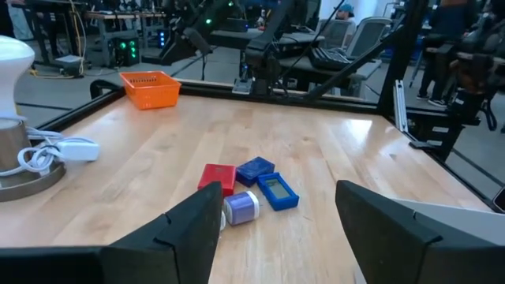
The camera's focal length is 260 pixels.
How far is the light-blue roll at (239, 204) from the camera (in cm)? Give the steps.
True span ≈ 3.4 cm
Endpoints: (237, 194), (245, 222)
Apparent span = √((245 - 237)² + (222 - 194)²) = 29 px
Depth = focal length · true span / apparent span = 260 · 3.4 / 29 = 30.5 cm
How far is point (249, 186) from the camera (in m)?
0.376
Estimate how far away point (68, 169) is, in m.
0.373
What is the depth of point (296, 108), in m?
0.731
